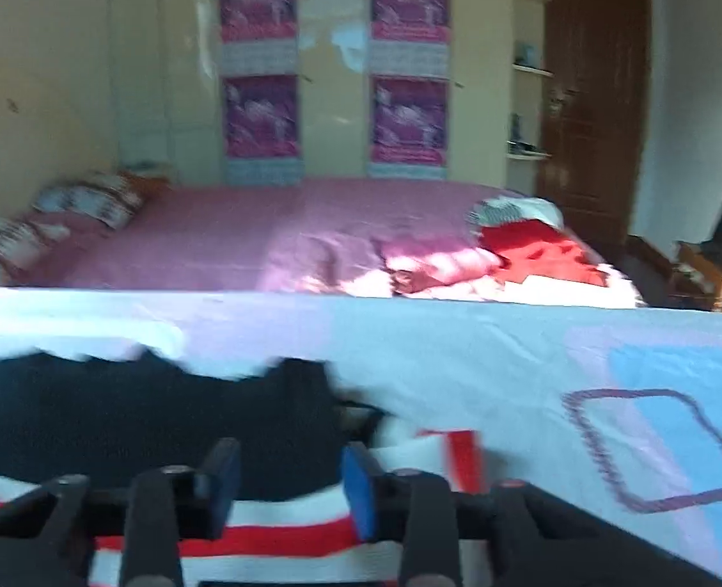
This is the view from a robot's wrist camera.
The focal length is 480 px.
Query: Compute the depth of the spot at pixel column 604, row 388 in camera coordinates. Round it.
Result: 29 cm
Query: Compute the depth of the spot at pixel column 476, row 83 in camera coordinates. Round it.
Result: 235 cm
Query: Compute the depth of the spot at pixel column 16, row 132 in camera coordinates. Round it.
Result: 144 cm
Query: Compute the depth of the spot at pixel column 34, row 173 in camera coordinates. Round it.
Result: 158 cm
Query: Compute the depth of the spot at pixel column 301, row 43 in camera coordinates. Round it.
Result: 223 cm
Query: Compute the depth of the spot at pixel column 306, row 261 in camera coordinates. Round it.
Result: 112 cm
